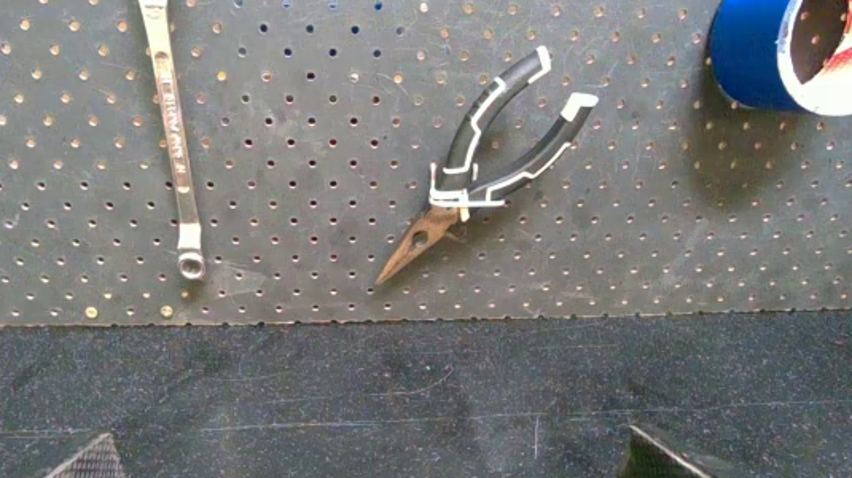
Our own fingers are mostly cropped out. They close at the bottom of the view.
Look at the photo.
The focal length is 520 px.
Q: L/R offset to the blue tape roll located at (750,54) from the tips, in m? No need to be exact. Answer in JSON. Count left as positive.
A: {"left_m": -0.21}
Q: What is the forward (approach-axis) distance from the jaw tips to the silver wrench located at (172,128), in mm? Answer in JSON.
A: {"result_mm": 223}
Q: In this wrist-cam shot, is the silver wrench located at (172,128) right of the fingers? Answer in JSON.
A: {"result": false}
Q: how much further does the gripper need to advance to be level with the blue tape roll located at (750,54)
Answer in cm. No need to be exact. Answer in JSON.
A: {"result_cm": 26}
